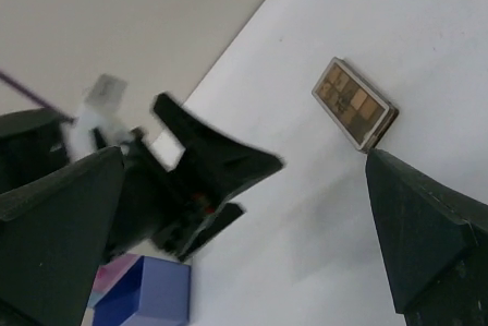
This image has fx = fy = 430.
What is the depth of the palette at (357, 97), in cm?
45.5
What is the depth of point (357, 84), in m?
0.44
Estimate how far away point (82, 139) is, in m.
0.35
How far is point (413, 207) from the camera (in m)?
0.10
